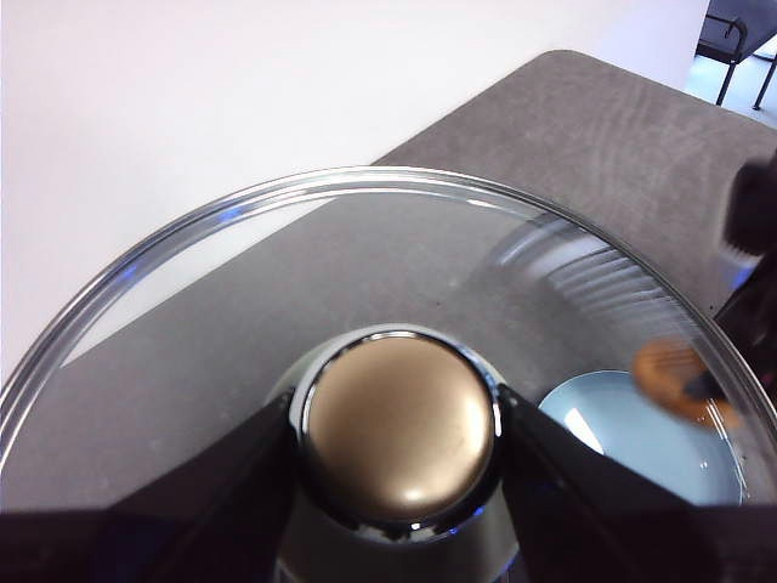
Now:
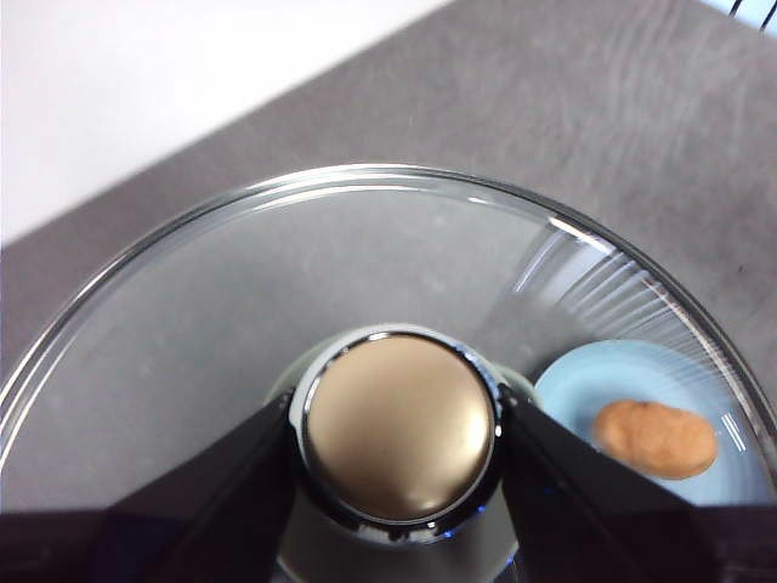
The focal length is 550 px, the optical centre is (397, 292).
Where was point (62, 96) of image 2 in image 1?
[161, 211]
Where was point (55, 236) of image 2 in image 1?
[151, 318]
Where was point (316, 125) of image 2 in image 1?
[351, 217]
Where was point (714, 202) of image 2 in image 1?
[686, 253]
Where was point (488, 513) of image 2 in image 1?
moved
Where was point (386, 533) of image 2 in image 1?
moved
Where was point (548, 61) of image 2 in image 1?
[539, 151]
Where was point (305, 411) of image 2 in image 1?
moved
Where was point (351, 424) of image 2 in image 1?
moved
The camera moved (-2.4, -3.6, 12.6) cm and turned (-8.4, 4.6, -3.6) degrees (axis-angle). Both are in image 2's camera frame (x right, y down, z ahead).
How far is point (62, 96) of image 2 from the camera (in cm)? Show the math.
Same point in image 1: (161, 211)
Lens distortion: small
With the camera's turn undone = (161, 211) rotated by (8.4, -4.6, 3.6) degrees = (106, 104)
Shift in x = 106 - 62 = 44 px
Pixels from centre = 106 - 397 = -291 px
Depth = (focal length * move right - pixels from centre * move ahead) / shift = (550 * (-2.4) - (-291) * 12.6) / 44 = (-1320 - (-3666.6)) / 44 = 2346.6 / 44 = 53.3 cm
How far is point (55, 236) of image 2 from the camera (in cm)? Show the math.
Same point in image 1: (151, 318)
Lens distortion: small
With the camera's turn undone = (151, 318) rotated by (8.4, -4.6, 3.6) degrees = (96, 219)
Shift in x = 96 - 55 = 41 px
Pixels from centre = 96 - 397 = -301 px
Depth = (focal length * move right - pixels from centre * move ahead) / shift = (550 * (-2.4) - (-301) * 12.6) / 41 = (-1320 - (-3792.6)) / 41 = 2472.6 / 41 = 60.3 cm
